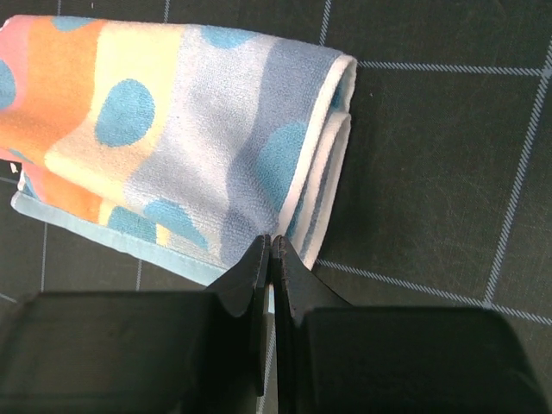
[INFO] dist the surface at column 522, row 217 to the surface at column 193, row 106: 171 millimeters
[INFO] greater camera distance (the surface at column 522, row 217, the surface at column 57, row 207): the surface at column 57, row 207
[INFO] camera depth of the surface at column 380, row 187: 177 millimeters
